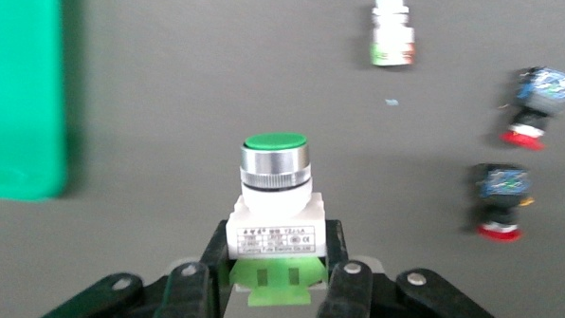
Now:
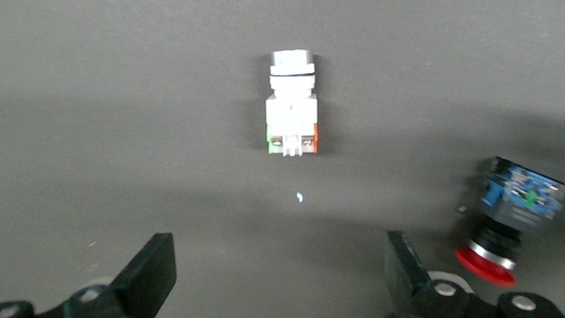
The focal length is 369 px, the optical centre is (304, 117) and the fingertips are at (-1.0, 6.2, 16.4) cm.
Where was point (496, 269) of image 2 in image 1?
[527, 139]
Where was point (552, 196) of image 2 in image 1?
out of view
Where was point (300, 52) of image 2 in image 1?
out of view
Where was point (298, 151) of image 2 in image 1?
[396, 61]
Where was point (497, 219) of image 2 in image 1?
[528, 105]
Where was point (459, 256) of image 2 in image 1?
[502, 137]
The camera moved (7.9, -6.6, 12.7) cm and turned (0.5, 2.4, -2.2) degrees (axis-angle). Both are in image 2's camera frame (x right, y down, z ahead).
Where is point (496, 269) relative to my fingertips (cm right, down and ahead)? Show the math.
Match in image 1: (527, 139)
Lens distortion: small
Without the rotation = (527, 139) rotated by (-0.5, -2.4, 2.2) degrees = (506, 150)
Disparity in y = 150 - 269 = -119 px
Pixels from centre = 150 - 117 = 33 px
Depth = (focal length · move down - pixels from centre · move ahead) / disparity = (369 · (-6.6) - 33 · 12.7) / (-119) = (-2435.4 - 419.1) / (-119) = -2854.5 / (-119) = 24.0 cm
Right of the camera = (x - centre x) · depth / focal length = (496 - 304) · 24.0 / 369 = 12.5 cm
Down from the camera = (y - centre y) · depth / focal length = (269 - 117) · 24.0 / 369 = 9.9 cm
From the fingertips = (right, down, depth) - fingertips = (12.5, 9.9, 24.0) - (-1.0, 6.2, 16.4) = (13.5, 3.7, 7.6) cm
Is that point where the fingertips would close? no
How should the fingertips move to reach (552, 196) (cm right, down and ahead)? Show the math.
Match in image 1: out of view, so can't triangulate
Estimated depth ≈ 22.8 cm
Right of the camera ≈ 15.5 cm
Down from the camera ≈ 4.9 cm
From the fingertips = (right, down, depth) - fingertips = (15.5, 4.9, 22.8) - (-1.0, 6.2, 16.4) = (16.5, -1.3, 6.4) cm
Is that point where the fingertips would close? no
